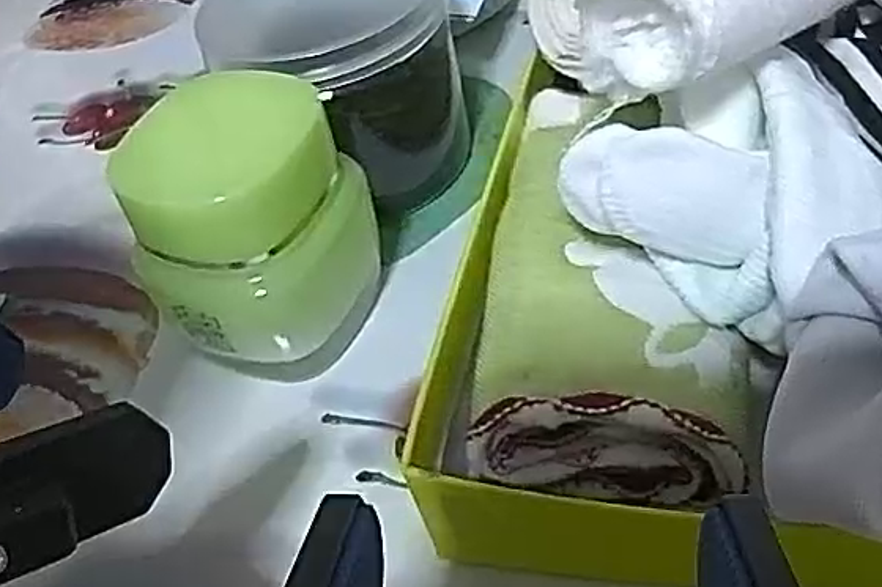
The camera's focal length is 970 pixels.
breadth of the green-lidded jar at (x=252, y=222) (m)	0.057
